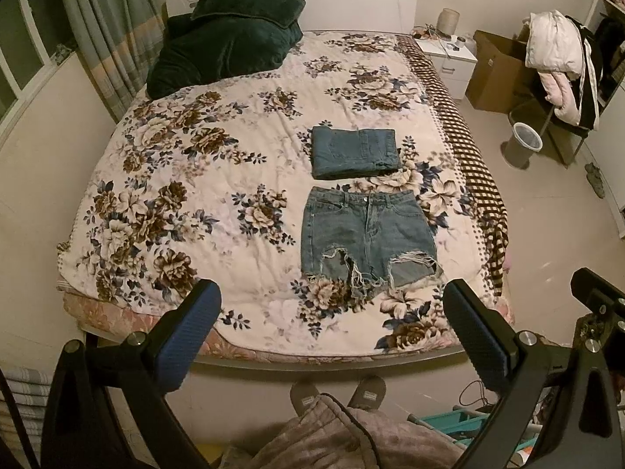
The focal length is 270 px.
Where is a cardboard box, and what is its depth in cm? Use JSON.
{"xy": [498, 77], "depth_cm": 165.8}
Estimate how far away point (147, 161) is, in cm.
94.8
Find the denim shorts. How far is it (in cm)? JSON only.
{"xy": [367, 239], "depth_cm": 79.4}
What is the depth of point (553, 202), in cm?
150.1
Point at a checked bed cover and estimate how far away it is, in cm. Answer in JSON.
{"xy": [474, 176], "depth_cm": 93.2}
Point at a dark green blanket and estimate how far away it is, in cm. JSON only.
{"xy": [224, 36], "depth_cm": 117.7}
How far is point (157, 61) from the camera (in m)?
1.200
